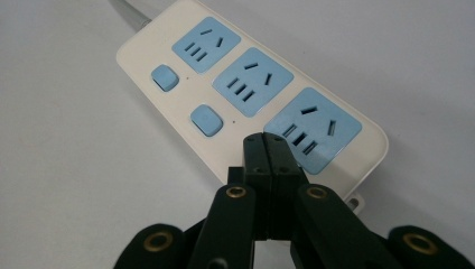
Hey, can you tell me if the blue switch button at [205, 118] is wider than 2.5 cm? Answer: no
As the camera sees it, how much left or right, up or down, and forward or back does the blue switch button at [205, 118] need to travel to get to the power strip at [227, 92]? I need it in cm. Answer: right by 1.2 cm / up by 1.4 cm / forward by 0.4 cm
